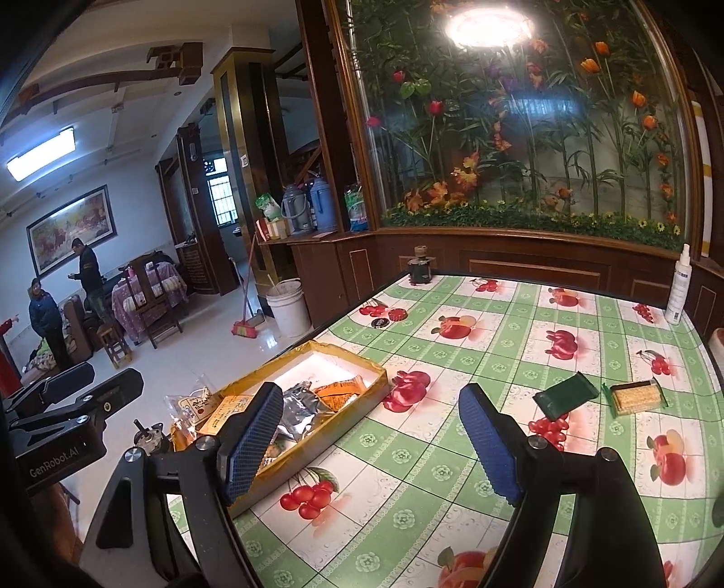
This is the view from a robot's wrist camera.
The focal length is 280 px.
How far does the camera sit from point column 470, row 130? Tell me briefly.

Along the camera's viewing axis, point column 470, row 130 is 104.6 centimetres out.

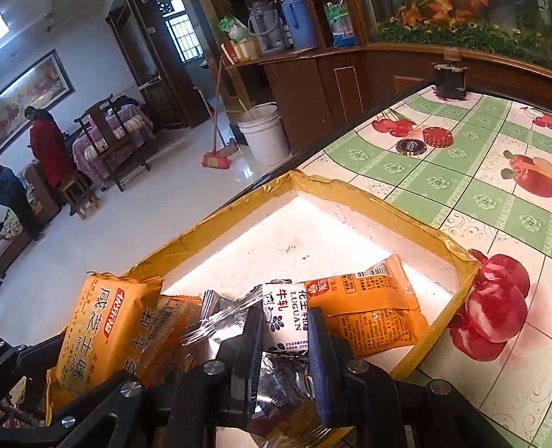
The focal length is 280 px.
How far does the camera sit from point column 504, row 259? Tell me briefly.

Along the camera's viewing axis, point column 504, row 259 is 15.0 centimetres out.

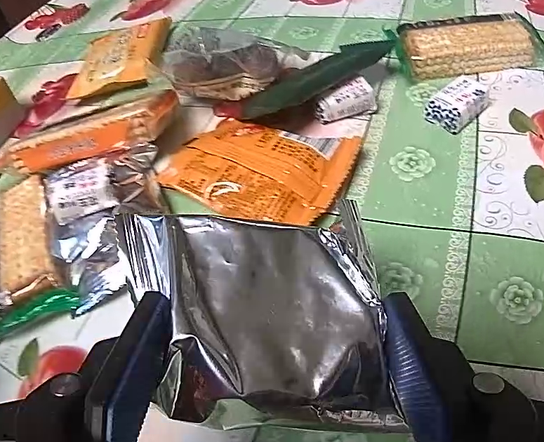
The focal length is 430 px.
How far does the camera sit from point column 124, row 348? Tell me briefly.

Along the camera's viewing axis, point column 124, row 348 is 8.4 centimetres out.

